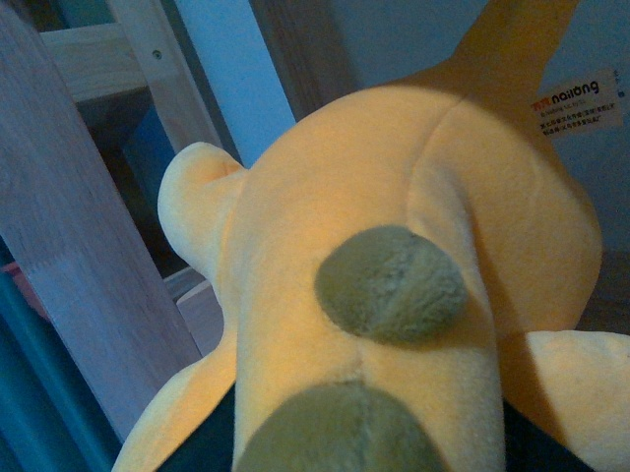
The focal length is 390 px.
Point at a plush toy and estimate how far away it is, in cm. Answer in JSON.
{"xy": [393, 197], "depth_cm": 7.5}
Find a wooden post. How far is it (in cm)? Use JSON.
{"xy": [79, 246], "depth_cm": 24.4}
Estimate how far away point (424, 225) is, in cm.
7.2
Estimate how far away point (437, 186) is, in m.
0.084
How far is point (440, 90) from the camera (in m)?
0.108
